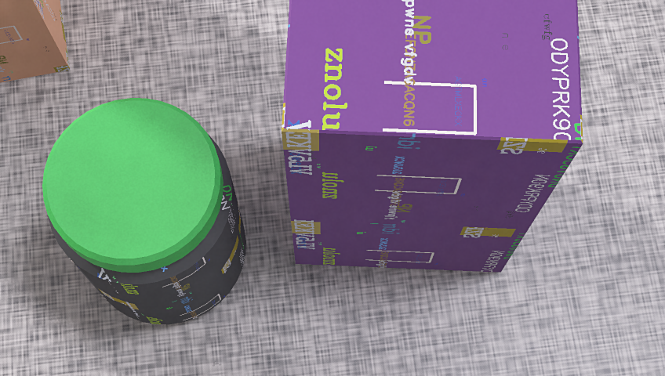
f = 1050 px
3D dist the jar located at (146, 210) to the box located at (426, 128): 119 mm.
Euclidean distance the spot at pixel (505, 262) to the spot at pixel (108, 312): 185 mm.
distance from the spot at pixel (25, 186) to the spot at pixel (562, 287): 261 mm.
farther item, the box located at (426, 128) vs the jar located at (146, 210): The jar.
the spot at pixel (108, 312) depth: 489 mm.
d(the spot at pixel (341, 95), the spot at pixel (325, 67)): 11 mm.
